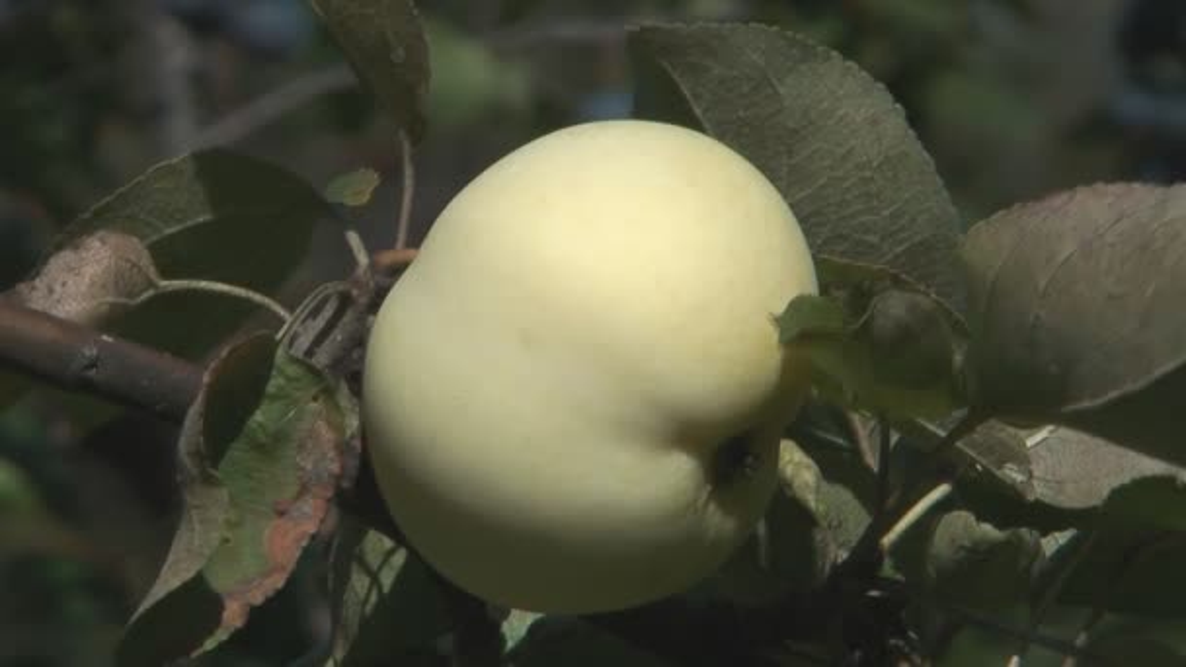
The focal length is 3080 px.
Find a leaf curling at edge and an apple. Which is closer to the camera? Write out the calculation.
Leaf curling at edge: pixel (812, 141), depth ~ 47.1 cm
Apple: pixel (590, 367), depth ~ 41.7 cm
Comparison: 41.7 < 47.1
Answer: apple
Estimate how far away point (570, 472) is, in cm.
41.8
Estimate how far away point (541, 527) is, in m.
0.42
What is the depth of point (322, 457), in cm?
44.1
